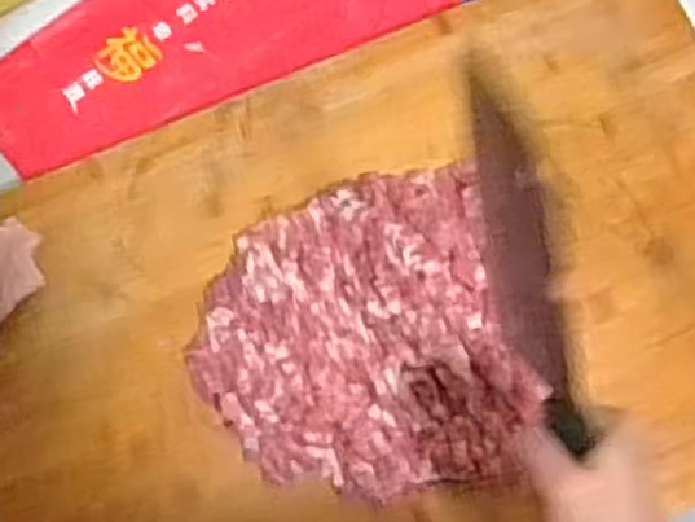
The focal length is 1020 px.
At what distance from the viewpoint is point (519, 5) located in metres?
0.74

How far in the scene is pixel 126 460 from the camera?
0.65m

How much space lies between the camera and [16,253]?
654 millimetres

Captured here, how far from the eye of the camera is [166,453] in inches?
25.67

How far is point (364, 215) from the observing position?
67.4 centimetres

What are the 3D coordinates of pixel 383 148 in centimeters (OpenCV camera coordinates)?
(2.3, -7.7, 71.1)

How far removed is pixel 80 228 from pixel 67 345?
3.08 inches

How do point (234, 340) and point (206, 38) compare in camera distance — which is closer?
point (234, 340)

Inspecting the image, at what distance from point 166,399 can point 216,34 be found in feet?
0.88

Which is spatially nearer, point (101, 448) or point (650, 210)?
point (101, 448)

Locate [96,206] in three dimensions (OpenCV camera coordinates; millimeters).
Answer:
(-170, -37, 676)

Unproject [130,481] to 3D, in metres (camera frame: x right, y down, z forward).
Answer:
(-0.140, 0.141, 0.644)

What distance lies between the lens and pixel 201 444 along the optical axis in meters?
0.66

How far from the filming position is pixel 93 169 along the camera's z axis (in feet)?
2.25

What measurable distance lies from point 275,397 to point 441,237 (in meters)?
0.15

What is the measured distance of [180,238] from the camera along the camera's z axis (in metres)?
0.68

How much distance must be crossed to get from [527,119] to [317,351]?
218mm

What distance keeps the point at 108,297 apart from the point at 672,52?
42.4 centimetres

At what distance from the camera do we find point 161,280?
67.3cm

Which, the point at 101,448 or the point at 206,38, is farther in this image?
the point at 206,38

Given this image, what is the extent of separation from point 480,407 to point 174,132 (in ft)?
0.90
